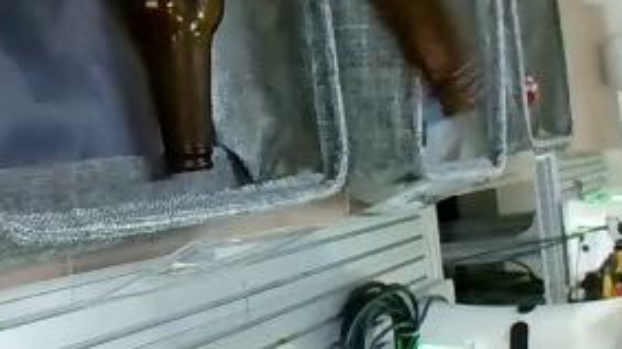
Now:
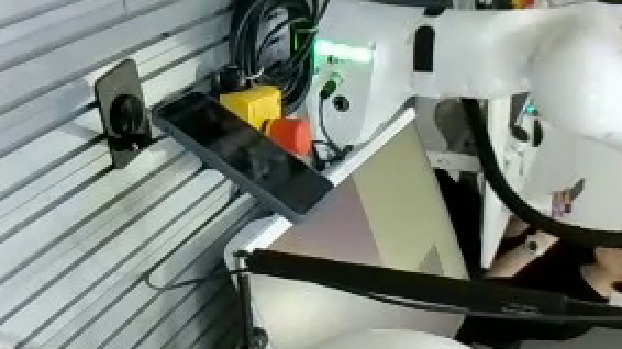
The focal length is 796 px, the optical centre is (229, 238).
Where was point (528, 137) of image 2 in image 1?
out of view
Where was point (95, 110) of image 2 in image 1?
out of view
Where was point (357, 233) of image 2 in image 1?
out of view
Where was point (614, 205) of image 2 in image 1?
out of view
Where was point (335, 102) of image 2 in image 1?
out of view
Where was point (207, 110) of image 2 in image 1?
out of view
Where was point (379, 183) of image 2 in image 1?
out of view
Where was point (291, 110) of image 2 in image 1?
out of view
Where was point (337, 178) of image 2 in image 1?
out of view
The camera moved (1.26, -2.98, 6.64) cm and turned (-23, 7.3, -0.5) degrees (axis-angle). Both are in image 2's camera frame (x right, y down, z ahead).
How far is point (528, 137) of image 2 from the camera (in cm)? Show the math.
In image 1: out of view, so can't triangulate
Depth by eye: about 239.4 cm
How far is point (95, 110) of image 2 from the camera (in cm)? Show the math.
In image 1: out of view, so can't triangulate
Depth by eye: about 64.4 cm
